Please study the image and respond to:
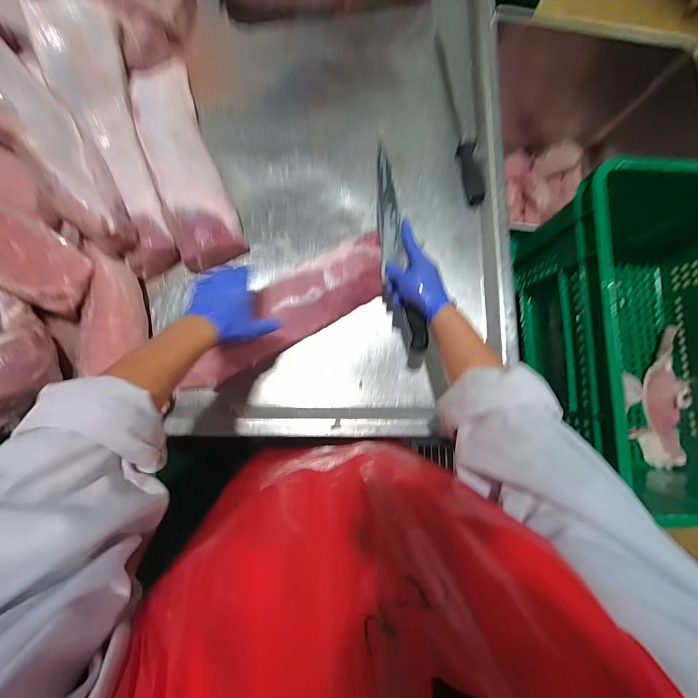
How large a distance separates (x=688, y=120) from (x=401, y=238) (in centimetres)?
109.1

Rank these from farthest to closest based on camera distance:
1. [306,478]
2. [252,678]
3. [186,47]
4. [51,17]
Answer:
[186,47] → [51,17] → [306,478] → [252,678]

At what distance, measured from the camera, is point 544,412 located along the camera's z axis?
14.94 inches

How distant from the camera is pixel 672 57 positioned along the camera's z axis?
37.74 inches

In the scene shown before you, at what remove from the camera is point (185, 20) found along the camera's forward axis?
723mm

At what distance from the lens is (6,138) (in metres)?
0.54

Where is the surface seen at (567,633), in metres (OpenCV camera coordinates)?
(0.122, 0.159, 0.188)

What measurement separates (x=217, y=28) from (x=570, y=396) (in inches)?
40.77

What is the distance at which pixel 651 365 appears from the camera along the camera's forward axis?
2.360 ft

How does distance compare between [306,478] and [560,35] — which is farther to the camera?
[560,35]

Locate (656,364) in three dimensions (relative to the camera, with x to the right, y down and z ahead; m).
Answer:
(0.654, 0.033, 0.716)

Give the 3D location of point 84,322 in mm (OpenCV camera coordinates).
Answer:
(-451, -46, 576)

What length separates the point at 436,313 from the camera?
486mm

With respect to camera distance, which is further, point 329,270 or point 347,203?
point 347,203

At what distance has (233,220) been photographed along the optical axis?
0.62 m

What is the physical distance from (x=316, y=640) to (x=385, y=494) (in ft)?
0.47

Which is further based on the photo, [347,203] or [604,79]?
[604,79]

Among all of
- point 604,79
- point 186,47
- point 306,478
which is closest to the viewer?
point 306,478

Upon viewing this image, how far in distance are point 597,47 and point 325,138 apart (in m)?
1.09

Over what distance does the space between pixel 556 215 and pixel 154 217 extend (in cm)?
71.8

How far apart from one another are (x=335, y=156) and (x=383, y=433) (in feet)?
1.83

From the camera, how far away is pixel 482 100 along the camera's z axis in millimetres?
691

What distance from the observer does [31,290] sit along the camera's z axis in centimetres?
53.4
